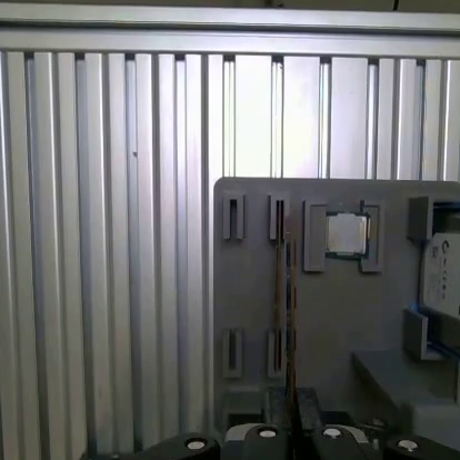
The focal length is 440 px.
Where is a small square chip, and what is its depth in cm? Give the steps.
Pixel: (347, 232)
Edges: (346, 213), (346, 256)
Size in the image = 256 - 213 = 43 px
True size: about 3.4 cm
Depth = focal length * true size / size in the image = 440 * 3.4 / 43 = 34.8 cm
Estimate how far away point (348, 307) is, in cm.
36.5
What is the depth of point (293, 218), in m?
0.354
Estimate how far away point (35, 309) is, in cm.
36.1
